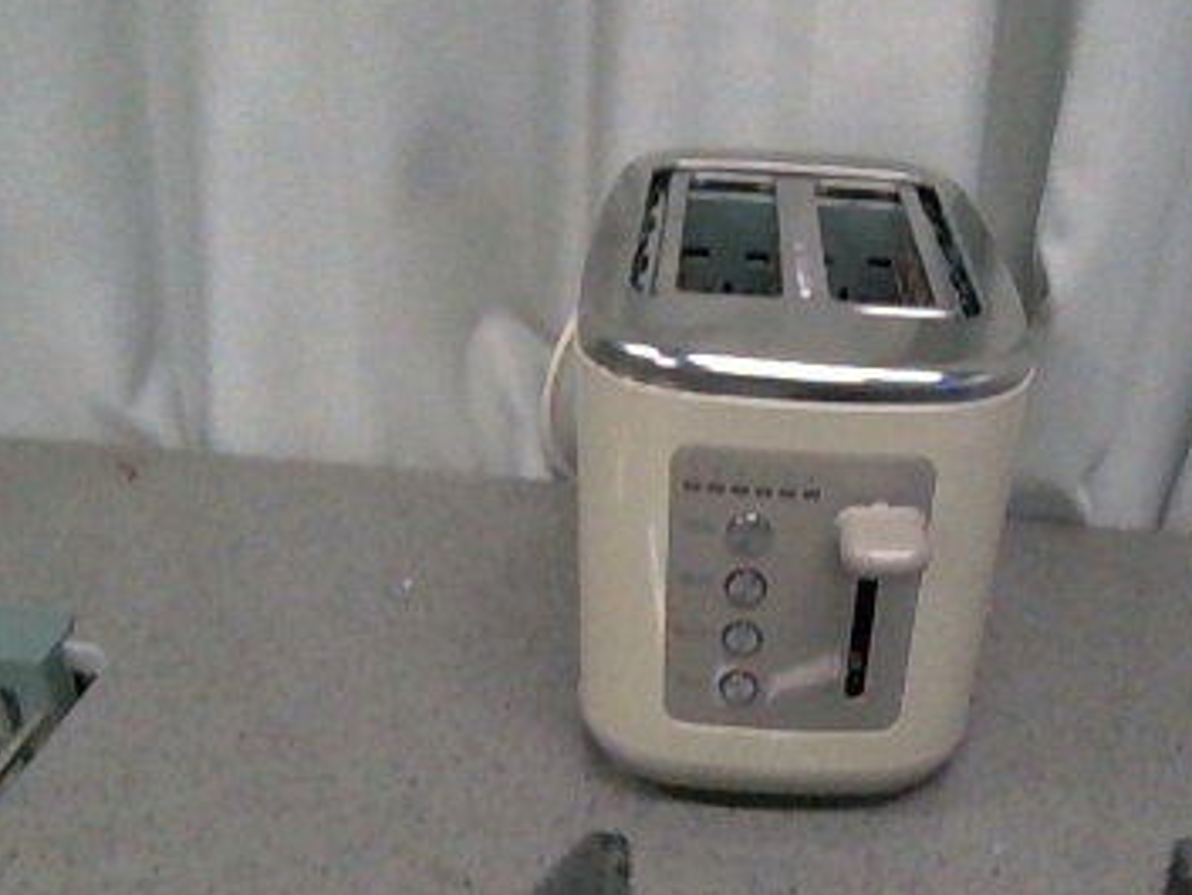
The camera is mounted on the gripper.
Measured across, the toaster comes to 0.143 m.
